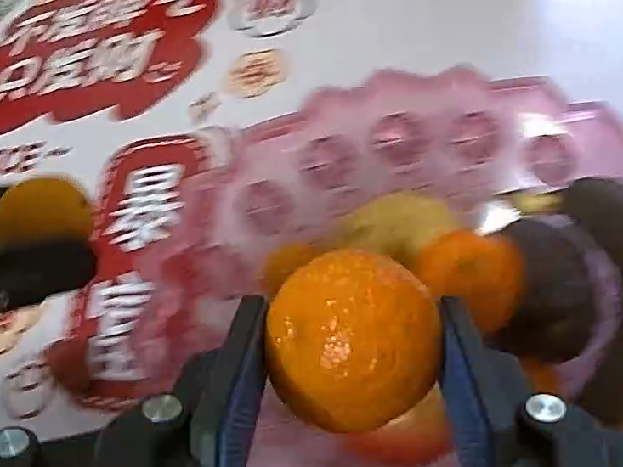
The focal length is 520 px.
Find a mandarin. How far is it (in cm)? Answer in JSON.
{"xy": [351, 326], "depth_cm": 9.7}
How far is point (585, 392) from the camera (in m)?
0.192
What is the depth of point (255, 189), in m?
0.270
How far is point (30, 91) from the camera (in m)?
0.454
